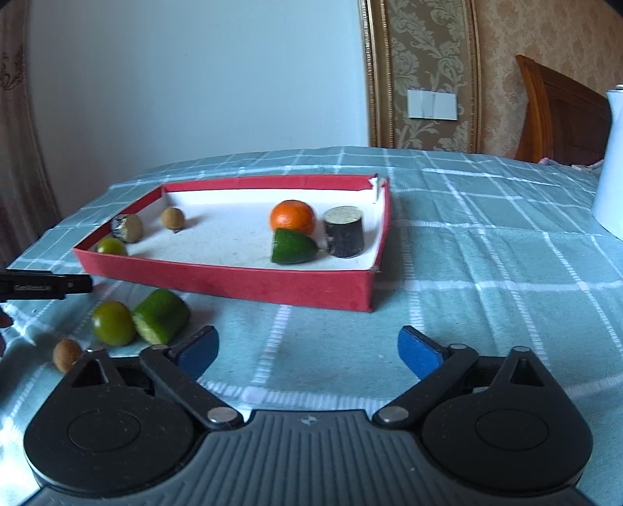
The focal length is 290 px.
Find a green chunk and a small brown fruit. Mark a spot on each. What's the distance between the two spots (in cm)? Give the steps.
Green chunk: at (293, 246), depth ≈ 23.7 cm
Small brown fruit: at (68, 350), depth ≈ 14.7 cm
Difference in the image plane ≈ 17.5 cm
Depth difference = 23.7 - 14.7 = 9.0 cm
Straight-line distance = √(difference in the image plane² + depth difference²) = √(17.5² + 9.0²) = 19.7 cm
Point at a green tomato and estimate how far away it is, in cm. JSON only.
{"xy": [113, 327], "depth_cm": 16.5}
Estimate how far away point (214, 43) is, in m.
0.676
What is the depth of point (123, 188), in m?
0.574
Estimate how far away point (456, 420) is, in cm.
5.0
